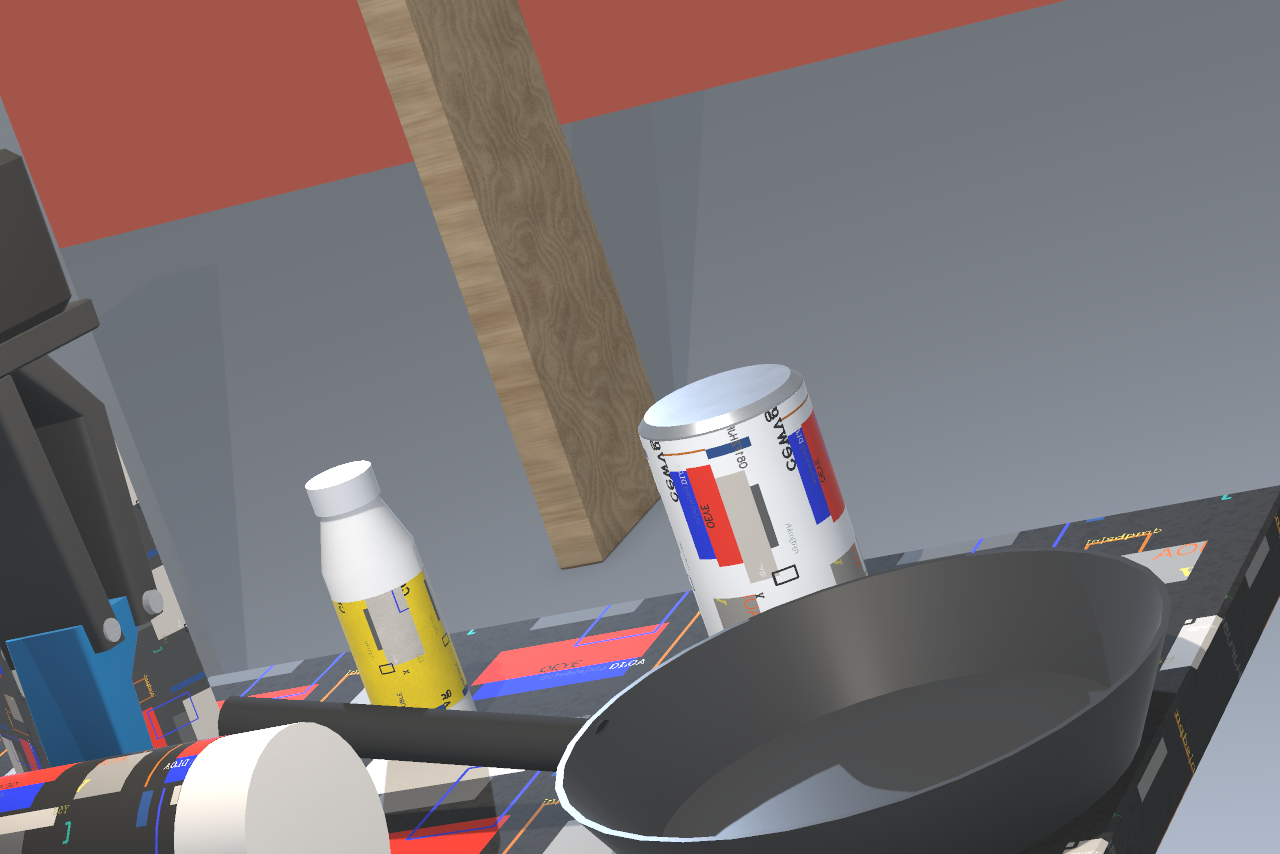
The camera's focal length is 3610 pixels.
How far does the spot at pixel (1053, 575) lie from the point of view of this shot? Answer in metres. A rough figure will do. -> 1.4
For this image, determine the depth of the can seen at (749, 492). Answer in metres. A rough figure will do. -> 1.5
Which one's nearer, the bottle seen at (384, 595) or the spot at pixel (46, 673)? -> spot at pixel (46, 673)
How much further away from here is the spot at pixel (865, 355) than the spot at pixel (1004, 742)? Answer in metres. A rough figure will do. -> 3.0
